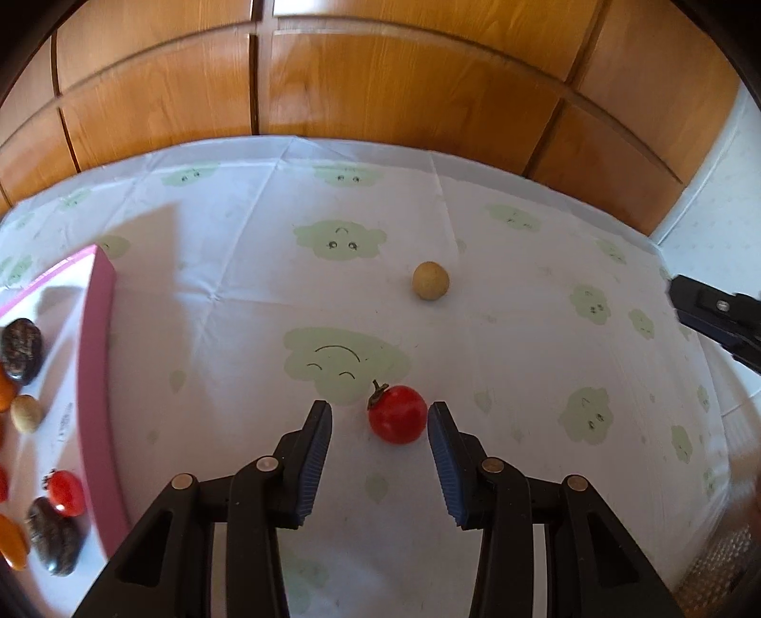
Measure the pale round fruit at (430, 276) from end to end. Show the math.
Actual span ≈ 2.5 cm
Opposite edges: (430, 261), (430, 300)
Apparent span = 300 − 261 = 39 px
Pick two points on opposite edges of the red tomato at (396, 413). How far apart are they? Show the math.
Actual span ≈ 2.8 cm
Opposite edges: (392, 443), (401, 385)
Apparent span = √((401 − 392)² + (443 − 385)²) = 59 px
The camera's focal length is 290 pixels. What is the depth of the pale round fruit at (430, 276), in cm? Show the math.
Depth = focal length × actual span ÷ apparent span = 290 × 2.5 ÷ 39 = 18.6 cm
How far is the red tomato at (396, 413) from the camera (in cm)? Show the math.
Depth = focal length × actual span ÷ apparent span = 290 × 2.8 ÷ 59 = 13.8 cm
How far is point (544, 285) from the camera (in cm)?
22.6
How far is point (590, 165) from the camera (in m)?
0.311
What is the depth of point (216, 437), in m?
0.123
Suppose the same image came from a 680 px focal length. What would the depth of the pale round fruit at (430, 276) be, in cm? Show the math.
Depth = focal length × actual span ÷ apparent span = 680 × 2.5 ÷ 39 = 43.6 cm
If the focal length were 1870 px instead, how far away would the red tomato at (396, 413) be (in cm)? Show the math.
Depth = focal length × actual span ÷ apparent span = 1870 × 2.8 ÷ 59 = 88.7 cm
